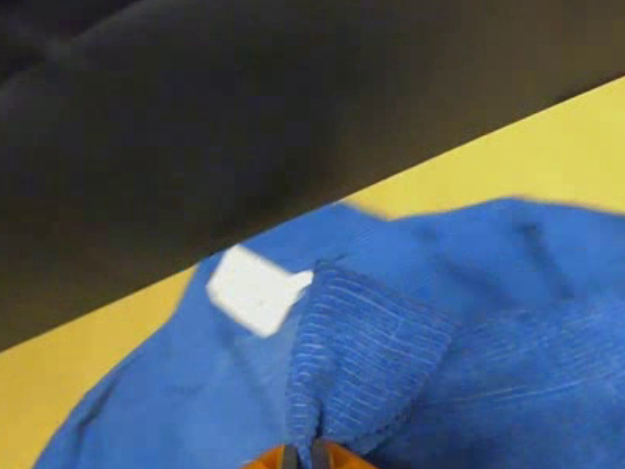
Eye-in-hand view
**Question:** What's the range from the camera to point (106,298) in metres?
**Answer:** 0.498 m.

**Question:** I'd like the distance from the camera to point (70,243). [metres]
**Answer:** 0.417 m.

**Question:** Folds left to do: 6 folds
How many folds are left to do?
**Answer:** 6 folds

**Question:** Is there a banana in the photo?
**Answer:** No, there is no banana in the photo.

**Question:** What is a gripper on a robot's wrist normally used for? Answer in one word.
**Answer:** Grasping

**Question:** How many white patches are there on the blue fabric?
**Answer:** There is one white patch.

